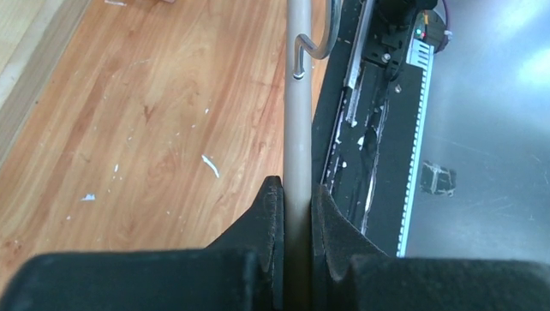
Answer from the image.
Out of point [278, 15] and point [143, 177], which is closer in? Answer in a sentence.
Answer: Point [143, 177] is the nearer one.
Measure point [143, 177] to point [524, 164], straight line. Answer in a sentence.
Answer: I get 56 cm.
how far apart point [518, 197] and point [98, 115]
Tell me briefly.
Answer: Estimated: 60 cm.
Could you tell me how far apart point [87, 140] and point [278, 15] really are? Tell me briefly.
Answer: ~30 cm
Is point [518, 197] more than 100 cm from where the picture was taken?
Answer: no
i need the depth for point [87, 140]
Answer in a sentence.
Answer: Its depth is about 44 cm.
depth of point [98, 115]
Tell me briefly.
Answer: Depth: 45 cm.
Ranking point [524, 164] and point [14, 154] by distance from the camera, which comes out farther? Answer in a sentence.
Answer: Point [524, 164] is more distant.
